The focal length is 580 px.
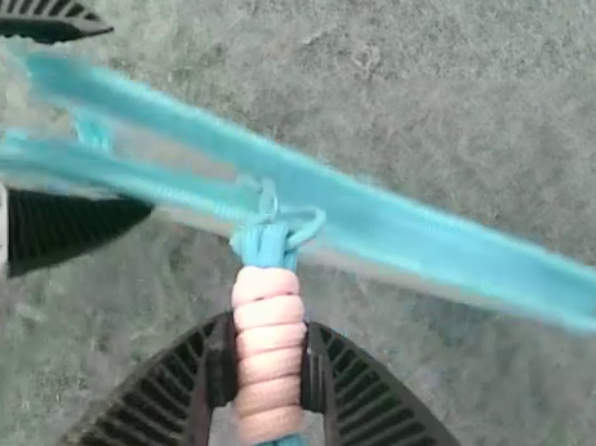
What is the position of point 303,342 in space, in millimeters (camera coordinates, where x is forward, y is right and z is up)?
(131, 1, -27)

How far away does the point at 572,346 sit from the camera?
11.79 inches

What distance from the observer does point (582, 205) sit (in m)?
0.309

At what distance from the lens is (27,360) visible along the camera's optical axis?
0.266 meters

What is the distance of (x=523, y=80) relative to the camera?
12.28 inches

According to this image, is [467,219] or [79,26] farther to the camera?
[467,219]

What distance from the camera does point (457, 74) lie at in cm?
30.8

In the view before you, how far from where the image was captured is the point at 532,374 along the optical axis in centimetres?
29.5

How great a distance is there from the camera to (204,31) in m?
0.293

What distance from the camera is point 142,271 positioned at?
276 mm

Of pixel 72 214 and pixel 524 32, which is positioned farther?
pixel 524 32

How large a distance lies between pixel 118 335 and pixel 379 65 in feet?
0.614

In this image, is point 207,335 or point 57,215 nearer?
point 207,335

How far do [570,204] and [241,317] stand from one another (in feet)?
0.780

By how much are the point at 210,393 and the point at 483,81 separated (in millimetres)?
250

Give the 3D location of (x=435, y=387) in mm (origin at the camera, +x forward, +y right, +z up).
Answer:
(289, 69, -83)

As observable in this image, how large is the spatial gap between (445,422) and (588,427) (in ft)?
0.251
